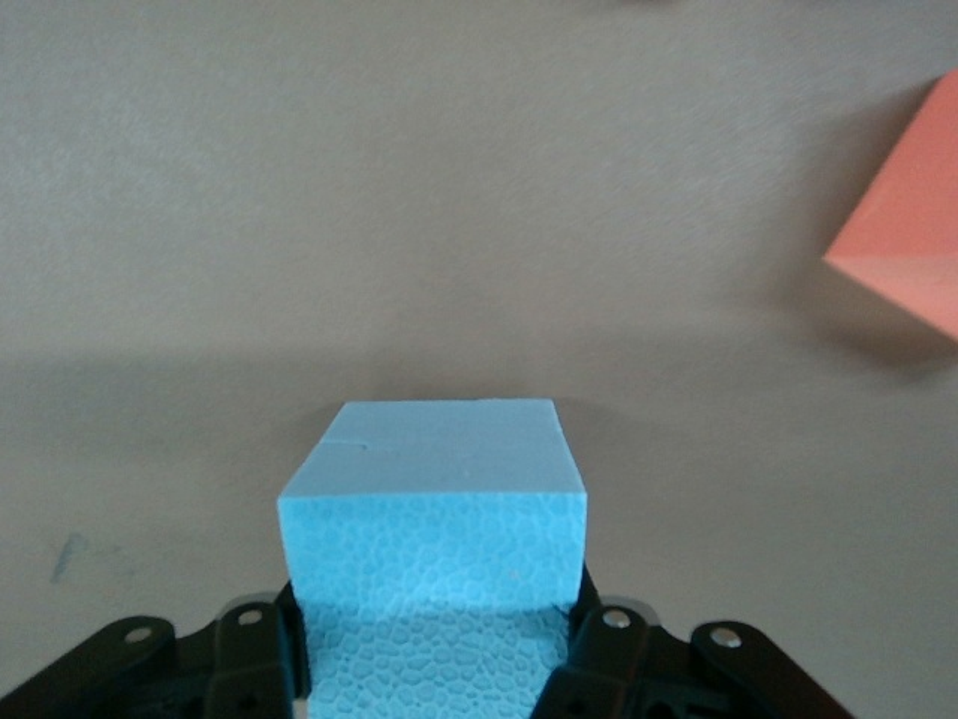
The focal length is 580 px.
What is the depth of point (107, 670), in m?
0.10
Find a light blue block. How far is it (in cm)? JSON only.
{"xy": [434, 516], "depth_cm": 10.9}
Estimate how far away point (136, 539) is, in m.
0.18
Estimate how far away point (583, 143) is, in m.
0.16
